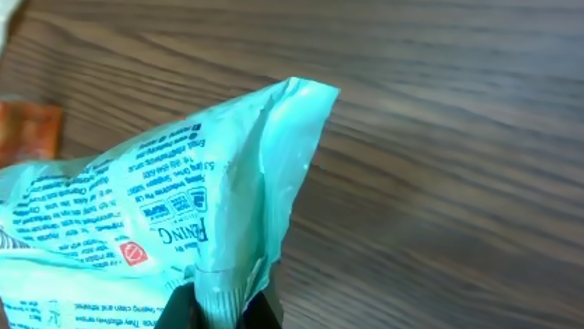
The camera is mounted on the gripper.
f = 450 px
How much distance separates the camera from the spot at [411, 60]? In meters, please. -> It's about 0.203 m away.
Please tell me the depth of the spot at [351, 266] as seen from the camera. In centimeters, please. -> 21.3 cm or so.
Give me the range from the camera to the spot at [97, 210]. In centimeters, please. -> Its depth is about 10.5 cm.
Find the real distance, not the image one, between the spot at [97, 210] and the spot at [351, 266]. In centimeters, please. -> Roughly 13.5 cm in a straight line.
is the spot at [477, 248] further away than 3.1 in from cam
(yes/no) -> yes
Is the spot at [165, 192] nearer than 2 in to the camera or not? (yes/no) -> no
